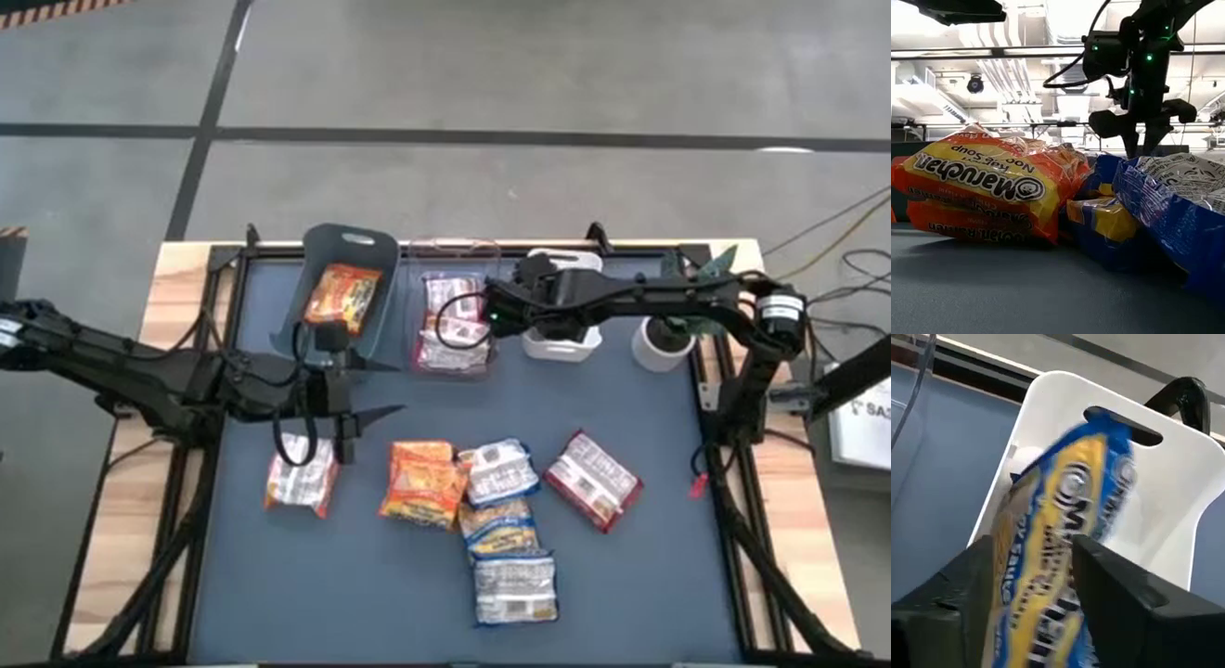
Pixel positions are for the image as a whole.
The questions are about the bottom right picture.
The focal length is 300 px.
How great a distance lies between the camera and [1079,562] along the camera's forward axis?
0.329 ft

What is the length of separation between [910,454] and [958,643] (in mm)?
196

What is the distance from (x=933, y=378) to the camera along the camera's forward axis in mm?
243

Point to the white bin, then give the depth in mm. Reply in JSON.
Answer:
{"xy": [1180, 492], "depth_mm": 219}

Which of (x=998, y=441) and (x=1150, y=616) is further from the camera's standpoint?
(x=998, y=441)

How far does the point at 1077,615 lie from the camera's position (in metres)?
0.109

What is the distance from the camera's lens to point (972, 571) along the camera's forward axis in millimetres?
73

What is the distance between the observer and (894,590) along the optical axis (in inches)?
7.35

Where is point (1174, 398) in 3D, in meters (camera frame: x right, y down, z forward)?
(0.110, -0.098, 0.310)

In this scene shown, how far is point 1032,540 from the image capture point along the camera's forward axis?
11.4cm

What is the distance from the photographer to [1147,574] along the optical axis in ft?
0.260

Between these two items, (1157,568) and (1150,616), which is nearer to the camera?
(1150,616)

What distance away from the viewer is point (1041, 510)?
11.6cm

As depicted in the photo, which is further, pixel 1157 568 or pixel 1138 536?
pixel 1138 536

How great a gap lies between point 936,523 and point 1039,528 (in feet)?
0.408

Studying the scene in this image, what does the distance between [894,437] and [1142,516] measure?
7.86 inches

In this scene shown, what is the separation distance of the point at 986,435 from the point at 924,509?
0.261 feet

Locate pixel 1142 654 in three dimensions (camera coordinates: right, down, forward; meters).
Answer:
(0.018, 0.033, 0.068)

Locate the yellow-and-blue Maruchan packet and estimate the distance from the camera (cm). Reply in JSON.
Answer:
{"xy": [1060, 535], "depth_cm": 11.5}
